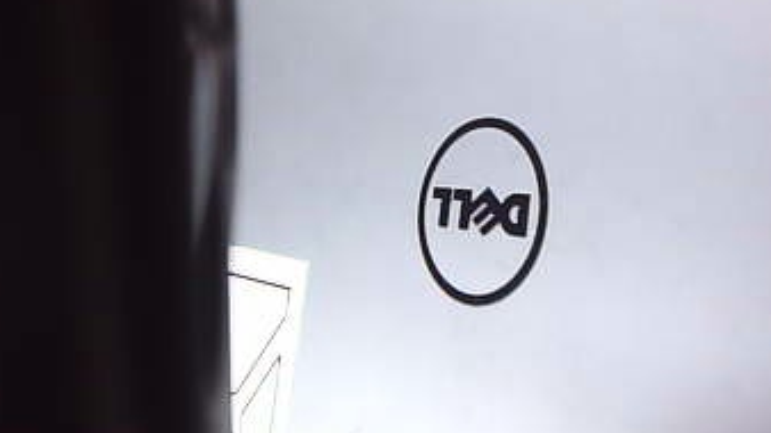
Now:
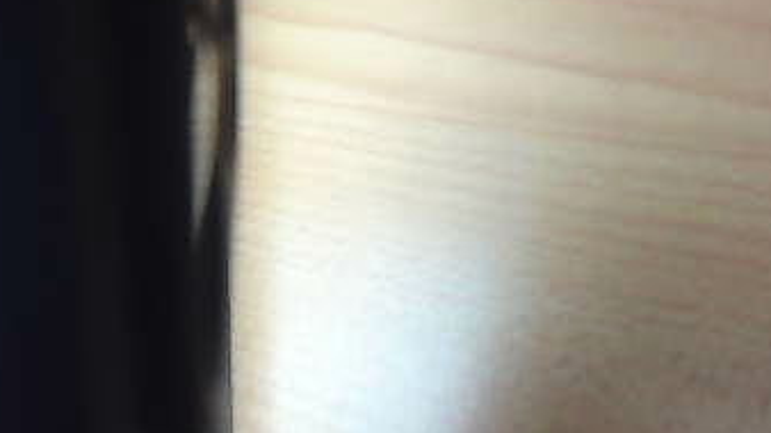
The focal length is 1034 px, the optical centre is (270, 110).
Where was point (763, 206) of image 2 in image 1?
out of view
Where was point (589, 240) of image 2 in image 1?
out of view
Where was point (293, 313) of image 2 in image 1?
out of view
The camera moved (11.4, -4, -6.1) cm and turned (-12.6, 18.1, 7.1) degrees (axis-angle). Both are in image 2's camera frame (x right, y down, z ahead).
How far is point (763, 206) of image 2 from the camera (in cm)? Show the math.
Same point in image 1: out of view, so can't triangulate
Depth by eye ≈ 12.8 cm
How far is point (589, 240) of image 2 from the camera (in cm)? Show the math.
Same point in image 1: out of view, so can't triangulate
Depth by eye ≈ 14.4 cm
